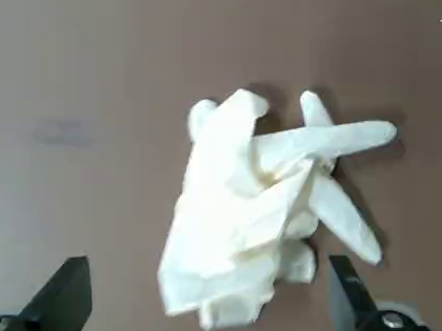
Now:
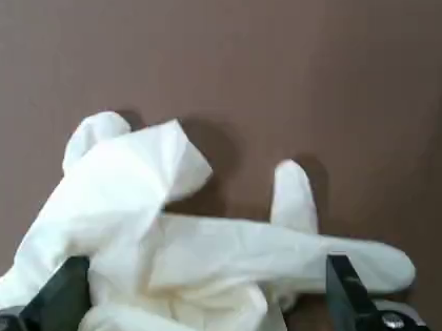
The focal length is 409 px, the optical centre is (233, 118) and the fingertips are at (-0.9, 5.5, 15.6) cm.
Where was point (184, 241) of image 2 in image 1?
[266, 146]
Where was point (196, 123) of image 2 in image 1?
[257, 86]
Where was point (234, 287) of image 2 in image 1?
[296, 163]
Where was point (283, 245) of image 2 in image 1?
[315, 135]
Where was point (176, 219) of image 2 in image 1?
[260, 137]
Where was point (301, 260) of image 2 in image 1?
[327, 138]
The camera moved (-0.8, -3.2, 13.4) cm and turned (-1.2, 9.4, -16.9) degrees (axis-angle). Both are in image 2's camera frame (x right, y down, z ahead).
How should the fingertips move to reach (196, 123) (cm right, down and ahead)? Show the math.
Same point in image 1: (257, 86)
Lens distortion: small
Corrected for the turn = (257, 86) rotated by (1.2, -9.4, 16.9) degrees = (200, 76)
Shift in y = 76 - 123 = -47 px
Pixels from centre = 76 - 118 = -42 px
Depth = (focal length · move down - pixels from centre · move ahead) / shift = (409 · (-3.2) - (-42) · 13.4) / (-47) = (-1308.8 - (-562.8)) / (-47) = -746 / (-47) = 15.9 cm
Right of the camera = (x - centre x) · depth / focal length = (196 - 233) · 15.9 / 409 = -1.4 cm
Down from the camera = (y - centre y) · depth / focal length = (123 - 118) · 15.9 / 409 = 0.2 cm
From the fingertips = (right, down, depth) - fingertips = (-1.4, 0.2, 15.9) - (-0.9, 5.5, 15.6) = (-0.5, -5.3, 0.3) cm
Between the fingers? no
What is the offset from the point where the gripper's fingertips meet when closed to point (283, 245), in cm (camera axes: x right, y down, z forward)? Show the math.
Same point in image 1: (315, 135)
Lens distortion: small
Corrected for the turn = (315, 135) rotated by (1.2, -9.4, 16.9) degrees = (241, 139)
Shift in y = 139 - 245 = -106 px
Pixels from centre = 139 - 118 = 21 px
Depth = (focal length · move down - pixels from centre · move ahead) / shift = (409 · (-3.2) - 21 · 13.4) / (-106) = (-1308.8 - 281.4) / (-106) = -1590.2 / (-106) = 15.0 cm
Right of the camera = (x - centre x) · depth / focal length = (283 - 233) · 15.0 / 409 = 1.8 cm
Down from the camera = (y - centre y) · depth / focal length = (245 - 118) · 15.0 / 409 = 4.7 cm
From the fingertips = (right, down, depth) - fingertips = (1.8, 4.7, 15.0) - (-0.9, 5.5, 15.6) = (2.7, -0.8, -0.6) cm
Between the fingers? maybe
